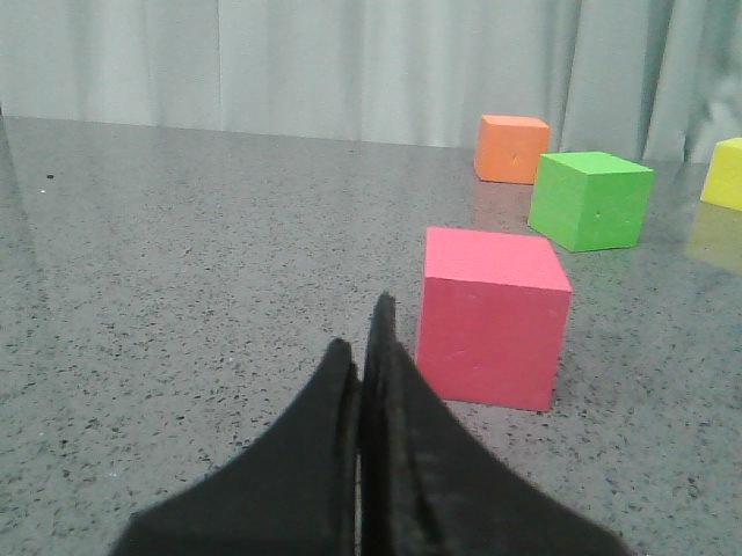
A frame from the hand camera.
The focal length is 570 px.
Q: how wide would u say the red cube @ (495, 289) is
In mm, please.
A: 59 millimetres wide.
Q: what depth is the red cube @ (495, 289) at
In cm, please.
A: I'd say 23 centimetres.
